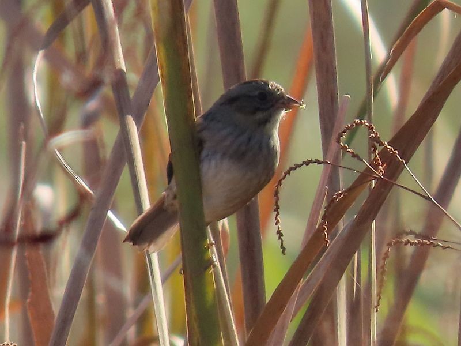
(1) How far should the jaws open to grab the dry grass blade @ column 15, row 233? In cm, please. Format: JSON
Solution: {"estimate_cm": 0.5}
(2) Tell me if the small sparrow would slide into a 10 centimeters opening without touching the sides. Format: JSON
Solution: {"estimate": true}
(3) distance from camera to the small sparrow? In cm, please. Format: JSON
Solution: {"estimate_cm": 66.9}
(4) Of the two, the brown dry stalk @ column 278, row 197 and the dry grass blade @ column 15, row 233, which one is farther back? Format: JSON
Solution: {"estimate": "dry grass blade"}
